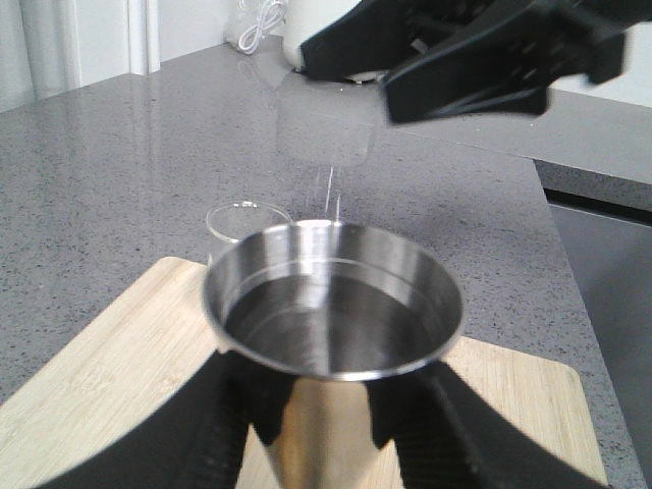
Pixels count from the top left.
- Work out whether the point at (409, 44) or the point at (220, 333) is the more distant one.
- the point at (409, 44)
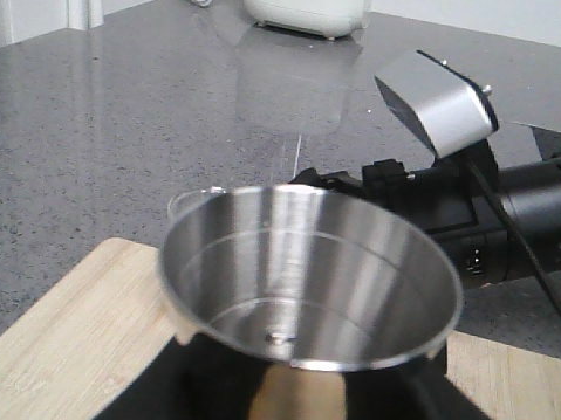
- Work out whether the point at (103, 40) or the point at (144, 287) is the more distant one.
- the point at (103, 40)
